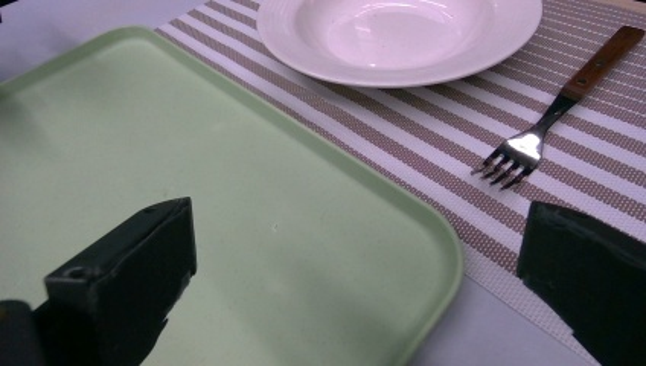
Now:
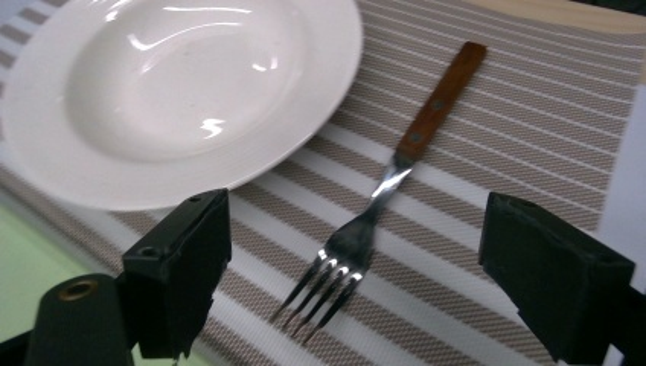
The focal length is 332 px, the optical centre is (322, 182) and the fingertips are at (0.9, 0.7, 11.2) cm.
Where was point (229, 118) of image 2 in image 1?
[411, 57]
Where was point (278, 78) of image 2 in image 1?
[452, 41]
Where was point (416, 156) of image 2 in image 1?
[575, 101]
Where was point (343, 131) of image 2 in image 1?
[508, 80]
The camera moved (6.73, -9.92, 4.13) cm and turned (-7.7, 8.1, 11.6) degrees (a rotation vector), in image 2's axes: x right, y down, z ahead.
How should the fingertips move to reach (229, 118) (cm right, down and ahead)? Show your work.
Match in image 1: (411, 57)
Lens distortion: small
With the camera's turn undone = (411, 57) rotated by (7.7, -8.1, -11.6) degrees = (334, -5)
Shift in y = -5 - 118 = -123 px
Pixels from centre = -5 - 182 = -187 px
Depth = (focal length · move down - pixels from centre · move ahead) / shift = (332 · (-9.92) - (-187) · 4.13) / (-123) = (-3293.44 - (-772.31)) / (-123) = -2521.13 / (-123) = 20.5 cm
Right of the camera = (x - centre x) · depth / focal length = (229 - 322) · 20.5 / 332 = -5.7 cm
Down from the camera = (y - centre y) · depth / focal length = (118 - 182) · 20.5 / 332 = -4.0 cm
Offset = (right, down, depth) - fingertips = (-5.7, -4.0, 20.5) - (0.9, 0.7, 11.2) = (-6.6, -4.7, 9.3) cm
If I closed now, would that point be between the fingertips? no
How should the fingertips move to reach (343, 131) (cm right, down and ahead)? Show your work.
Match in image 1: (508, 80)
Lens distortion: small
With the camera's turn undone = (508, 80) rotated by (7.7, -8.1, -11.6) degrees = (431, 6)
Shift in y = 6 - 131 = -125 px
Pixels from centre = 6 - 182 = -176 px
Depth = (focal length · move down - pixels from centre · move ahead) / shift = (332 · (-9.92) - (-176) · 4.13) / (-125) = (-3293.44 - (-726.88)) / (-125) = -2566.56 / (-125) = 20.5 cm
Right of the camera = (x - centre x) · depth / focal length = (343 - 322) · 20.5 / 332 = 1.3 cm
Down from the camera = (y - centre y) · depth / focal length = (131 - 182) · 20.5 / 332 = -3.1 cm
Offset = (right, down, depth) - fingertips = (1.3, -3.1, 20.5) - (0.9, 0.7, 11.2) = (0.4, -3.8, 9.3) cm
If I closed now, would that point be between the fingertips? no
